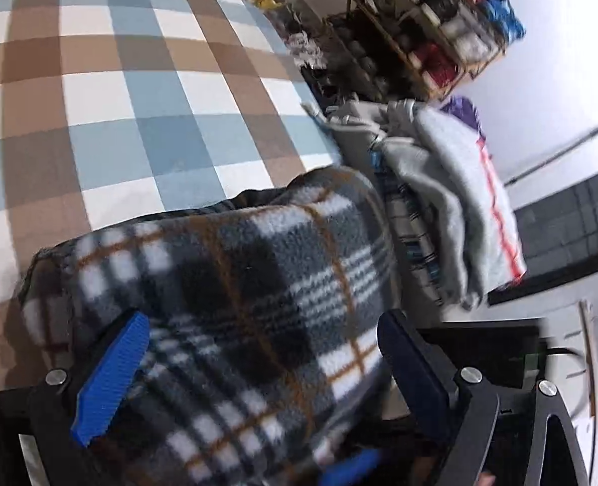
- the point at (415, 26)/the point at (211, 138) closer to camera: the point at (211, 138)
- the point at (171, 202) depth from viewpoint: 240 mm
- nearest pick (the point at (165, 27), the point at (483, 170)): the point at (165, 27)
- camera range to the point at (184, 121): 275 mm
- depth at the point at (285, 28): 1193 mm
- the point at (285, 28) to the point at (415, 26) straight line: 603 mm
